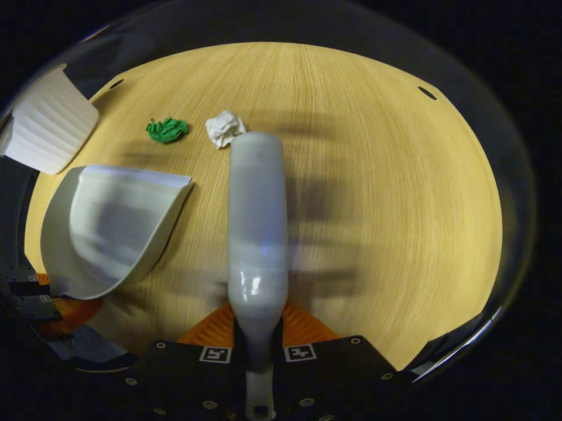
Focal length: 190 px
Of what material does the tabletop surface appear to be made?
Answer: The tabletop appears to be made of wood or a wood-grain laminate.
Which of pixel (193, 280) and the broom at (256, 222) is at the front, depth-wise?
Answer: the broom at (256, 222)
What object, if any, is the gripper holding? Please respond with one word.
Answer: Brush
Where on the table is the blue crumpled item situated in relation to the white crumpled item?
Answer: The crumpled item beside the white one is green rather than blue, and it lies to the left.
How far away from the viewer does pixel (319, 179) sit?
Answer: about 6.6 in
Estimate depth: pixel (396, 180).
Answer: about 6.8 in
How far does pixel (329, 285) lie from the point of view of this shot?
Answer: about 5.6 in
